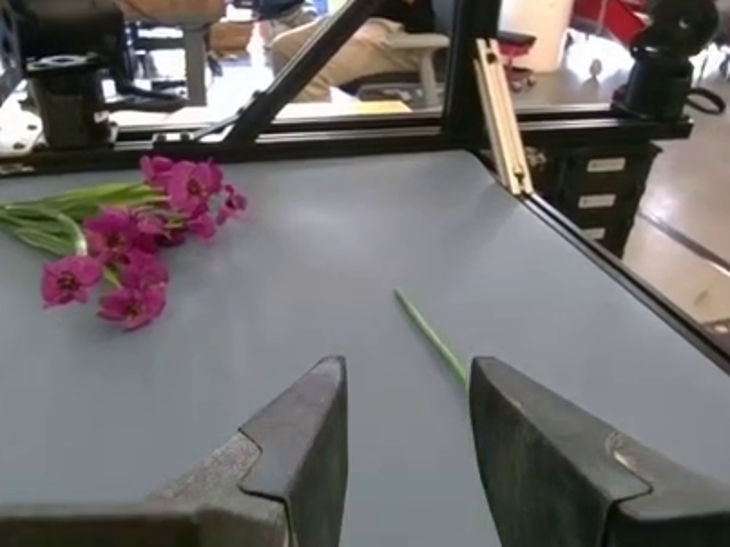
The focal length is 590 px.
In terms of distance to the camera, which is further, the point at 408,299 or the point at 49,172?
the point at 49,172

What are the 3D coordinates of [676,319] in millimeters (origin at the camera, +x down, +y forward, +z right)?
(28, 356, 188)

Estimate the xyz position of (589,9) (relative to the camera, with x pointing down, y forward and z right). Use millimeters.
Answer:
(-2089, 4689, 1779)

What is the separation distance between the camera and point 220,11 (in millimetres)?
1642

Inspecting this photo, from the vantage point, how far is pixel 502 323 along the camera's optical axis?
34.4 cm

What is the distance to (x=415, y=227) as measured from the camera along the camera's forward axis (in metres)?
0.446

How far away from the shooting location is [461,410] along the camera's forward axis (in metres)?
0.281

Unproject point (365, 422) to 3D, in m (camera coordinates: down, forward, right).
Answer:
(0.069, 0.271, 0.000)

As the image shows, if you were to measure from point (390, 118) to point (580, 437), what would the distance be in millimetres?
579

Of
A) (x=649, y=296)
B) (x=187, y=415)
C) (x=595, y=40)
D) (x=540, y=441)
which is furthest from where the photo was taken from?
(x=595, y=40)

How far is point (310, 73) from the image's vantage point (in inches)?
20.62

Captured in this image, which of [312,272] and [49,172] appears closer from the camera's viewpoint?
[312,272]

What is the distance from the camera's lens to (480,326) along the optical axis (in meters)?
0.339

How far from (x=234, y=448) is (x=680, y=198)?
3.281 m

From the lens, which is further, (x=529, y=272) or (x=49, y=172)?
(x=49, y=172)

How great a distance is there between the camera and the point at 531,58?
15.544 feet

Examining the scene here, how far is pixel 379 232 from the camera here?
17.10 inches

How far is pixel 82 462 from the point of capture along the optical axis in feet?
0.793

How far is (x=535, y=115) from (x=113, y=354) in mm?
535

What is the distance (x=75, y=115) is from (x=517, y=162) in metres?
0.382

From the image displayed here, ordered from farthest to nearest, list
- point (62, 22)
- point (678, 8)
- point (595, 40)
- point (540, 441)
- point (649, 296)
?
point (595, 40) > point (678, 8) > point (62, 22) > point (649, 296) > point (540, 441)

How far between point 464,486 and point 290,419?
0.608ft

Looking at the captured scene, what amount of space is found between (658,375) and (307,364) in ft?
0.608
